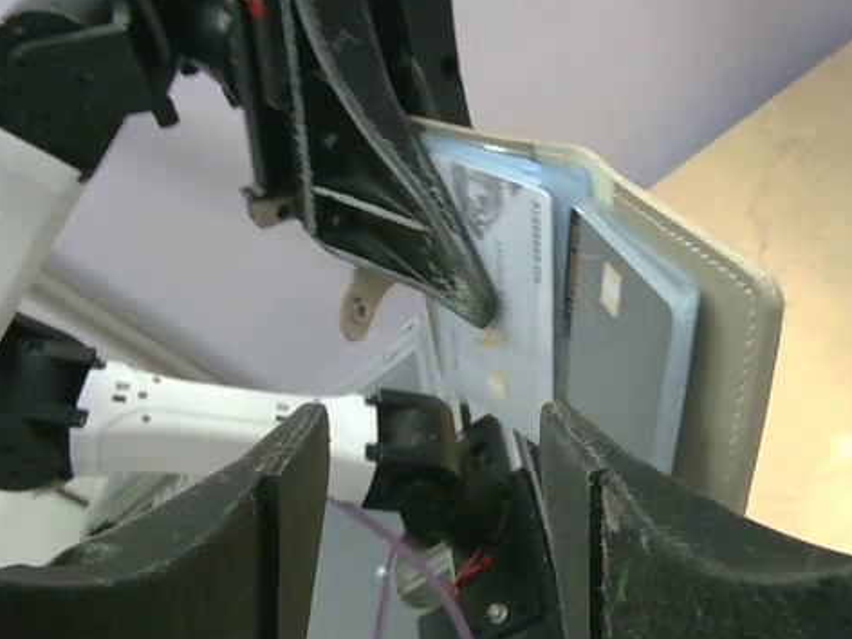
Is the silvery credit card at <500, 367> to the gripper's left or to its right? Answer: right
What is the projected distance from the fingertips to the silvery credit card at <500, 367> along the approach direction, in centimetres? Answer: 5.6
